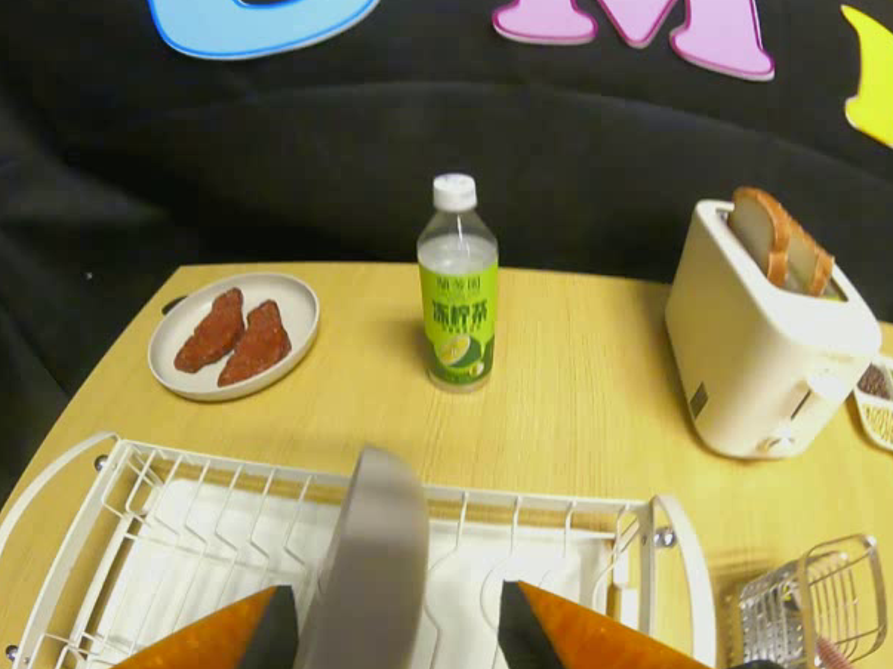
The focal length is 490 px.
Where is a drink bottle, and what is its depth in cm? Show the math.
Location: (459, 283)
Endpoints: (421, 282), (498, 277)
Size in the image = sqrt((498 - 421)**2 + (282 - 277)**2) = 77 px
Physical size ~ 5.5 cm
Depth = focal length * physical size / size in the image = 490 * 5.5 / 77 = 35.0 cm
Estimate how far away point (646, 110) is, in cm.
38.9
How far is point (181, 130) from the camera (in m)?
0.461
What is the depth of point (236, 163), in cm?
50.2
